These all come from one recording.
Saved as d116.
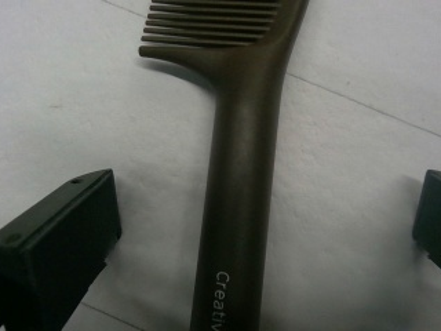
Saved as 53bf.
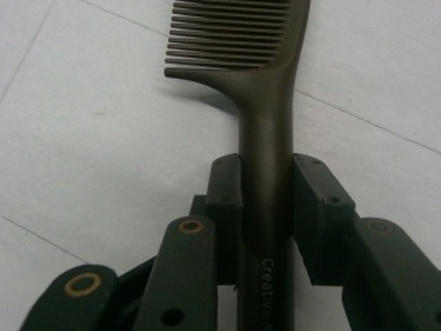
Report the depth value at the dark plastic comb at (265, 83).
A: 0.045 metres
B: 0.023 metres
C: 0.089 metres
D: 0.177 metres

C

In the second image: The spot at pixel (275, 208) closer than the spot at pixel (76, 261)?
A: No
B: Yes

B

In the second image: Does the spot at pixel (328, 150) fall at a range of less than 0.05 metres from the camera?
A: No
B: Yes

A

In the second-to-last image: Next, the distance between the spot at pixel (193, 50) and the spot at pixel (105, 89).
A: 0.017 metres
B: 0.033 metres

B

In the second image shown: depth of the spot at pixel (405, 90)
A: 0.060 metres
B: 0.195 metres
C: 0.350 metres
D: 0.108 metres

D

